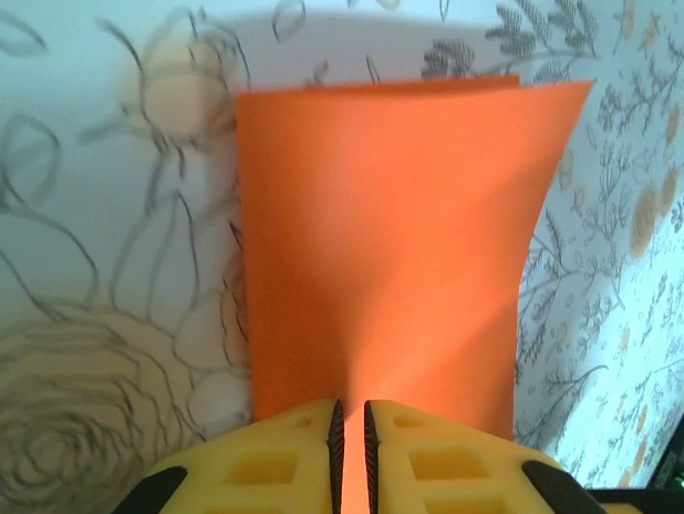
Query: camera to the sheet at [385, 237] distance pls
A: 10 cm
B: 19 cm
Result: A
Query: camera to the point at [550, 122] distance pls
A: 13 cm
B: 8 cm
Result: A
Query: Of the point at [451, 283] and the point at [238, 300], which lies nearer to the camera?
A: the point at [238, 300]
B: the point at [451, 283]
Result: A
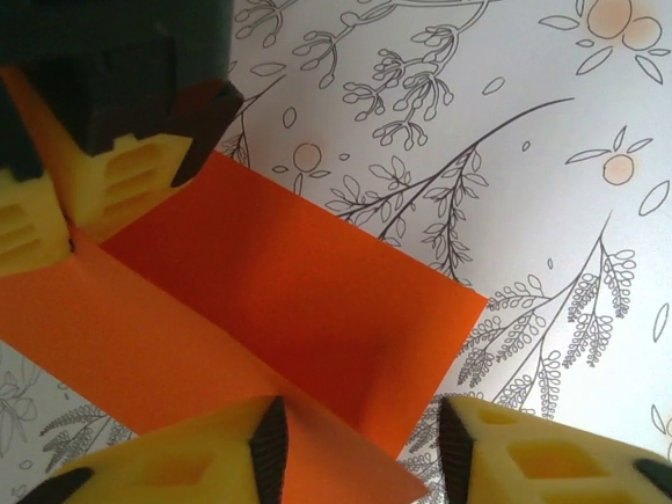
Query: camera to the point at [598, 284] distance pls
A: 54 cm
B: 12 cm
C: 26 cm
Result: B
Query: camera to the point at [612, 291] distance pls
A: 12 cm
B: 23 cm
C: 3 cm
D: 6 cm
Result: A
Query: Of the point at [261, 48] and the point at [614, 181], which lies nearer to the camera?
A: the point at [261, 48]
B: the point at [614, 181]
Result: B
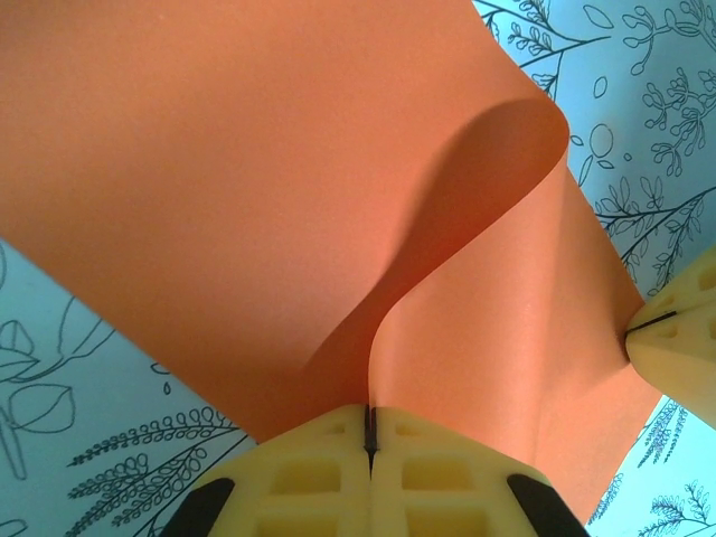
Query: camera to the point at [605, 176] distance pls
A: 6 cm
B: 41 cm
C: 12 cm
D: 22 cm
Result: C
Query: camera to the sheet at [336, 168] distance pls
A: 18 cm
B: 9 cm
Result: B
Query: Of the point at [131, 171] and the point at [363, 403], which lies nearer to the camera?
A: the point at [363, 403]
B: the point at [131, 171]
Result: B
